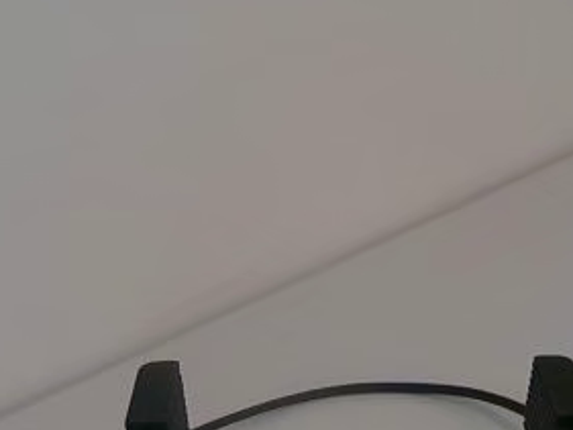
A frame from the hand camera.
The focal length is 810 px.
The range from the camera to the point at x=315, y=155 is 50.7 cm.
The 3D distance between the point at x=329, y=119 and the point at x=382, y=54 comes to 5.3 cm.
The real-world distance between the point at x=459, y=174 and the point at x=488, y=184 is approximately 3.0 cm.
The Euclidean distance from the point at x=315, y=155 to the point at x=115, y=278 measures 14.3 cm.
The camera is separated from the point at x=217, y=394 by 43.6 cm.
